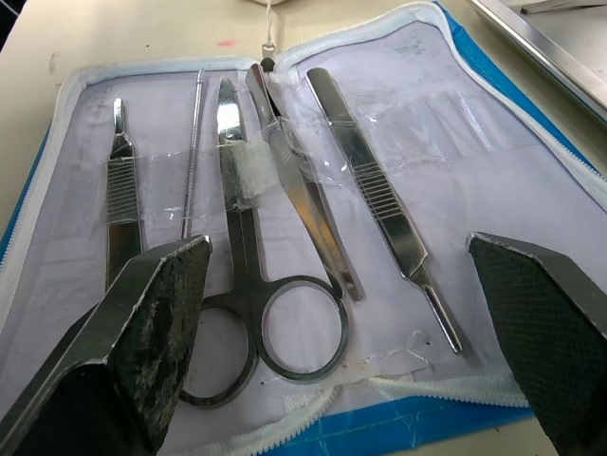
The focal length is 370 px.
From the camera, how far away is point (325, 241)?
0.110 m

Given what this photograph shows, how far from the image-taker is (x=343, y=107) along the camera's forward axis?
140 mm

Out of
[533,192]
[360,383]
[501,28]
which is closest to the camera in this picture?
[360,383]

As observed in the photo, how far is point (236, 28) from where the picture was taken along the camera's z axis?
0.654ft

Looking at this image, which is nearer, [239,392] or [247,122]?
[239,392]

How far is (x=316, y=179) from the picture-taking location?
0.121 m

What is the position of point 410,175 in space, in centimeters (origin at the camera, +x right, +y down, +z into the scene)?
(3.4, -1.6, 12.0)

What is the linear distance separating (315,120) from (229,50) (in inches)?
2.98

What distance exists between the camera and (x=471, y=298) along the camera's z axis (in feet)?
0.321

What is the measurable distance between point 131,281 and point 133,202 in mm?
60

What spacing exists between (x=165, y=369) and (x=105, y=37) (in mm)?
208

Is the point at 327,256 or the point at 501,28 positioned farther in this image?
the point at 501,28

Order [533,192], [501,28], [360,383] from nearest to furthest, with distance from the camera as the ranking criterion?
[360,383] → [533,192] → [501,28]

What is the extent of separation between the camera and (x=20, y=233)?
0.105 meters

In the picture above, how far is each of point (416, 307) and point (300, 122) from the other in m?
0.079

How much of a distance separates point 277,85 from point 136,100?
60 millimetres

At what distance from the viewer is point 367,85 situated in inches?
5.88

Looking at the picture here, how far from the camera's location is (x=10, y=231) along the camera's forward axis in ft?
0.356

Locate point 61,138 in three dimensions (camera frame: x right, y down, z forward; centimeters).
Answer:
(-9.0, -3.2, 13.4)

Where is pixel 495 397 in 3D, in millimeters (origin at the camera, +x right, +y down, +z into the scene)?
(43, 39, 82)

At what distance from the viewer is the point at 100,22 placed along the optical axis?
0.717 ft

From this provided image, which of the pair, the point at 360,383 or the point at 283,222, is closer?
the point at 360,383

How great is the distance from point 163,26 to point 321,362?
207mm
